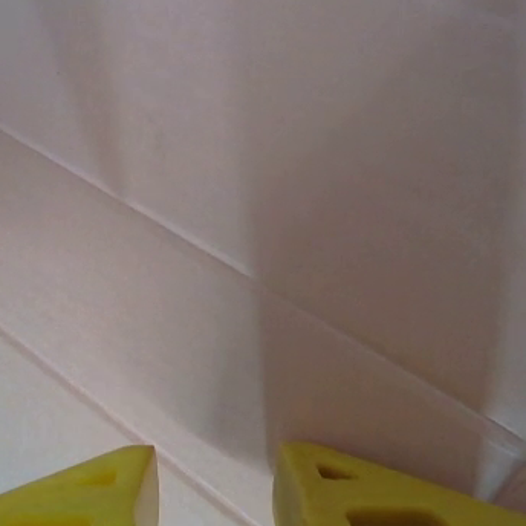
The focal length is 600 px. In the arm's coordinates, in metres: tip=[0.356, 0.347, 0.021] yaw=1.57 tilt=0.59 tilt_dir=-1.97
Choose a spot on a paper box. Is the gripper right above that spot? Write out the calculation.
Paper box: pixel (337, 112)
Spot straight below the gripper: (240, 454)
Gap right in the picture ≈ 0.016 m
Gap up in the picture ≈ 0.055 m
Picture right, in the arm's axes = (cos(yaw), sin(yaw)) = (cos(1.57), sin(1.57)) = (0.001, 1.000)
Picture up, in the arm's axes = (-sin(yaw), cos(yaw)) = (-1.000, 0.001)
Move = gap right × picture right + gap up × picture up = 0.016 × (0.001, 1.000) + 0.055 × (-1.000, 0.001) = (-0.055, 0.016) m
New position = tip + move = (0.356, 0.347) + (-0.055, 0.016) = (0.301, 0.363) m
Distance to move = √((-0.055)² + 0.016²) = 0.057 m
Lined up (within 0.02 m)? 0.057 ≥ 0.02, so no
